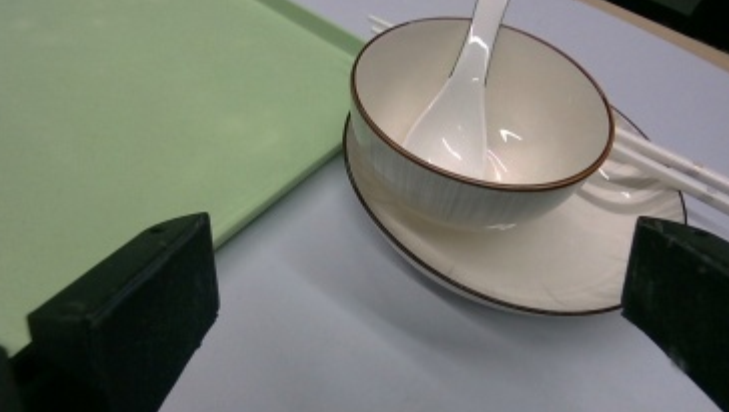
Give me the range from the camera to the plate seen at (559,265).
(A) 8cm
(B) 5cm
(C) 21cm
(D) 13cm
C
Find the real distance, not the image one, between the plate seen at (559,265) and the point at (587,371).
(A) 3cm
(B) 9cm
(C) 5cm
C
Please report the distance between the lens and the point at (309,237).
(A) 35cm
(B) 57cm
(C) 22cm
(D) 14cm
C
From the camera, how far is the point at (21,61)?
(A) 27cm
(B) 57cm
A
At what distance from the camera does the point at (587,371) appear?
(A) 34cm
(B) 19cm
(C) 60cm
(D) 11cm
B
